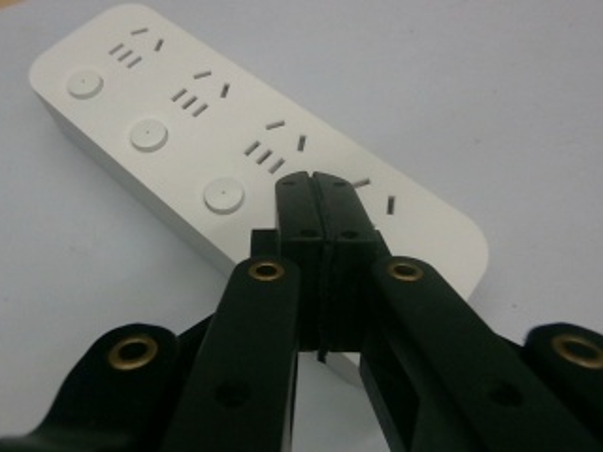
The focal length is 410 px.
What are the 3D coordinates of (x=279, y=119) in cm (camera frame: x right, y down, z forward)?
(-0.9, -4.5, 17.1)

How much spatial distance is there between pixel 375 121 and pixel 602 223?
11.1 cm

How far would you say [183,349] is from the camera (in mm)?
66

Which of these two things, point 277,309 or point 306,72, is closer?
point 277,309

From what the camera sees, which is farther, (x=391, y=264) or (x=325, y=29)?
(x=325, y=29)

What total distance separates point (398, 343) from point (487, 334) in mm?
13

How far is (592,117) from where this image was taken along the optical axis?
212 mm

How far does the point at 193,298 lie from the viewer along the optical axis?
0.553 ft

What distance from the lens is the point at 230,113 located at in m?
0.172

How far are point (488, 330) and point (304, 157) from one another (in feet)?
0.369

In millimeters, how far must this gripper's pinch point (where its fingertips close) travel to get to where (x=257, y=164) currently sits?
61

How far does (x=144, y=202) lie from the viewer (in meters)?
0.182

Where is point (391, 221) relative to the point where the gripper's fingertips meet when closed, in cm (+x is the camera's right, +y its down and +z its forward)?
(2.8, -0.4, 4.0)

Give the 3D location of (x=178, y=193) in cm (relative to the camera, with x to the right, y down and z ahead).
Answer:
(-4.8, -1.3, 15.6)

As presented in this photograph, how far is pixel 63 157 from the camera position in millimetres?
198

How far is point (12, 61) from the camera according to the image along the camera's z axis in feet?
0.738

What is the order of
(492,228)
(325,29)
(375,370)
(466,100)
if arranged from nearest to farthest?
(375,370), (492,228), (466,100), (325,29)

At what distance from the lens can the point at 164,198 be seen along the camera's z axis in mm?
155

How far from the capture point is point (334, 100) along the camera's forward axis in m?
0.214

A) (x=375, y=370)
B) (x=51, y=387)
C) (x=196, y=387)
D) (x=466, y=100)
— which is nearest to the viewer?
(x=196, y=387)

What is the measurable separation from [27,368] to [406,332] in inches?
6.28

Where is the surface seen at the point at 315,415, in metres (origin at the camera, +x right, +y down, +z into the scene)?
(0.005, 0.069, 0.150)

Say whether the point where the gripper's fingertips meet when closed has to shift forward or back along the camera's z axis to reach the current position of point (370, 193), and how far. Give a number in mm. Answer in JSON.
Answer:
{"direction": "forward", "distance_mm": 45}

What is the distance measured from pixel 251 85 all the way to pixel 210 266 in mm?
81

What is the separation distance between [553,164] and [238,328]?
194mm

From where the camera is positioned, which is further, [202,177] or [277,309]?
[202,177]

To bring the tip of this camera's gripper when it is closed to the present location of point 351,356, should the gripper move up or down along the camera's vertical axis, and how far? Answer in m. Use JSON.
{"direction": "down", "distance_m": 0.037}
